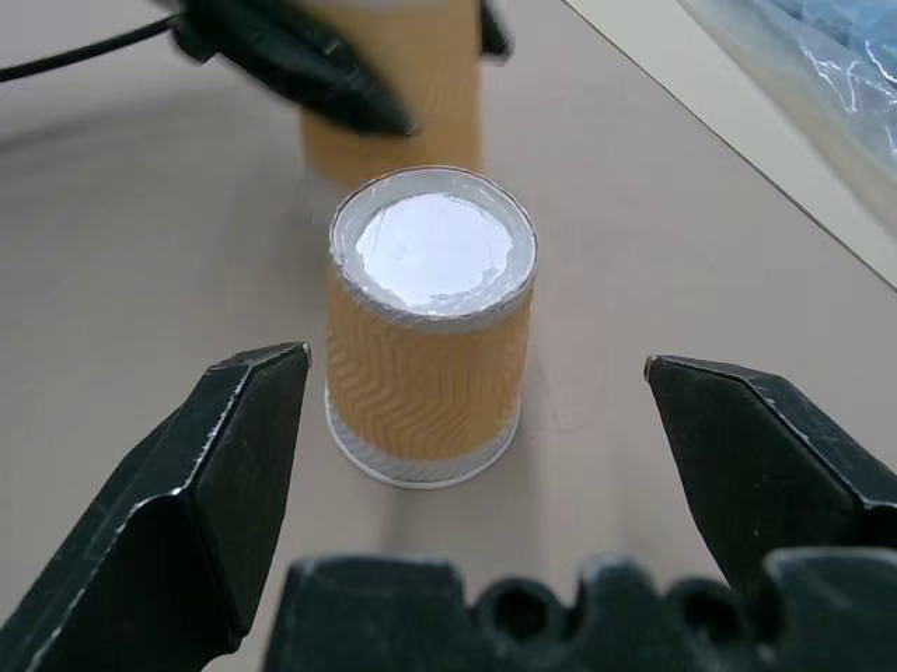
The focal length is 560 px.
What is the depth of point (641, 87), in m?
0.366
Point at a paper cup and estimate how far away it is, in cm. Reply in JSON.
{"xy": [430, 245], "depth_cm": 14.5}
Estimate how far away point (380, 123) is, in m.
0.171
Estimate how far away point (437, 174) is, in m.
0.159
